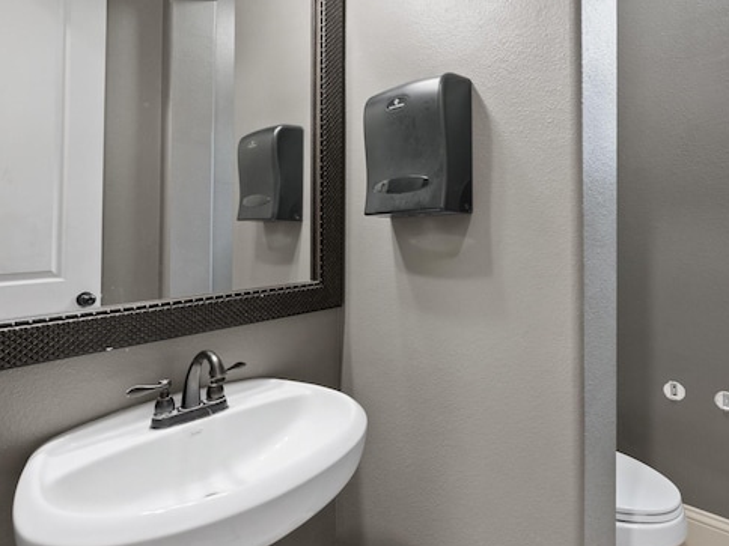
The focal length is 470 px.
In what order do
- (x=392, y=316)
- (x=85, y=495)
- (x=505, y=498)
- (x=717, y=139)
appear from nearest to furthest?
1. (x=85, y=495)
2. (x=505, y=498)
3. (x=392, y=316)
4. (x=717, y=139)

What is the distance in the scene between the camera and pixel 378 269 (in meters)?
1.32

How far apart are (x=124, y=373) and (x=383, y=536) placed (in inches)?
32.5

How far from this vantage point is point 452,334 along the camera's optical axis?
115cm

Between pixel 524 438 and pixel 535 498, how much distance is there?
13 cm

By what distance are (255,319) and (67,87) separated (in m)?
0.64

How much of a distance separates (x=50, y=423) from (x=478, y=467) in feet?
2.94

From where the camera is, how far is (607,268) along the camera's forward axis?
978 mm

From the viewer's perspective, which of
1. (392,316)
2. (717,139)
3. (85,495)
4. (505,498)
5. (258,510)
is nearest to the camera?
(258,510)

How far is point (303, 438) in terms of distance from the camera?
3.61 feet

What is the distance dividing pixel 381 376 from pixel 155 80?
0.94 m

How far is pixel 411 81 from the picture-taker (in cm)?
112

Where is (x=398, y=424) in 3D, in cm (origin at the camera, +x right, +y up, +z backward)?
(10, -41, -130)

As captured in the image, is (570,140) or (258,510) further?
(570,140)

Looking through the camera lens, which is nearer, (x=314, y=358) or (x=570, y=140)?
(x=570, y=140)

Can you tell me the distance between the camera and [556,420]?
968 mm

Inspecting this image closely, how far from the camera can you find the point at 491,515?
109cm

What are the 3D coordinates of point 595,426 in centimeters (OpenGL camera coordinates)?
(49, -32, -96)

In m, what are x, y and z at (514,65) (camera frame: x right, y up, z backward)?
(0.33, 0.46, -0.98)

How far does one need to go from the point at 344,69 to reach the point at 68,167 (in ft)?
2.49

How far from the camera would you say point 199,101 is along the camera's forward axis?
1.16m

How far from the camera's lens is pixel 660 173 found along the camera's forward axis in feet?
5.49

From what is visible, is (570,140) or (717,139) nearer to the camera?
(570,140)
